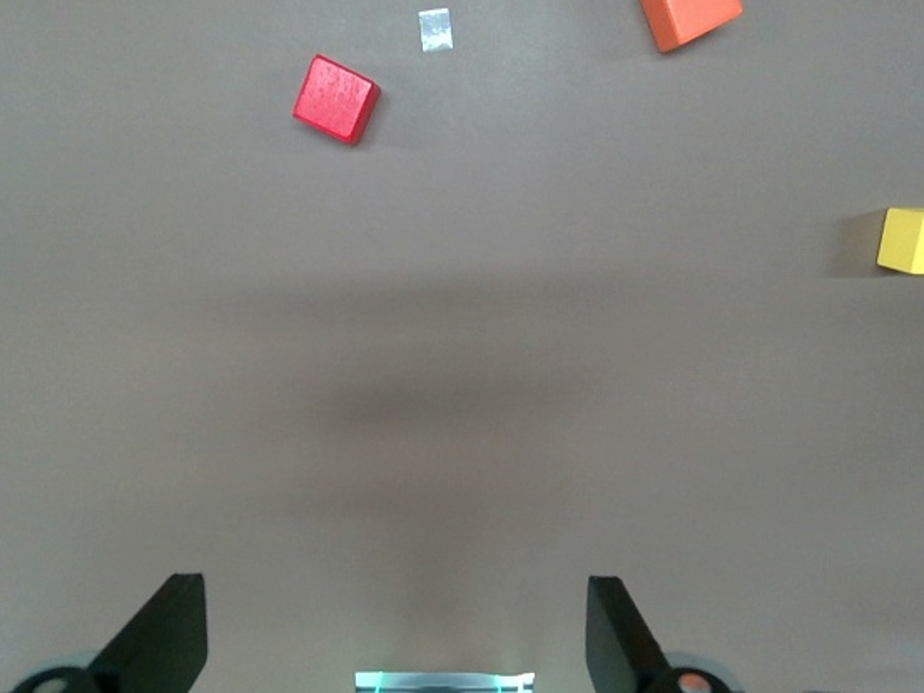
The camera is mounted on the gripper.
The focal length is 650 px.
Input: How far is it, along the gripper's heading, from the fingertips to the crimson red block at <336, 101> (inches)?
Output: about 13.3 in
Input: Which way and how far, horizontally and vertically, to line the fingers up with the crimson red block at <336, 101> (inches)?
Output: 2.7 in left / 8.5 in up
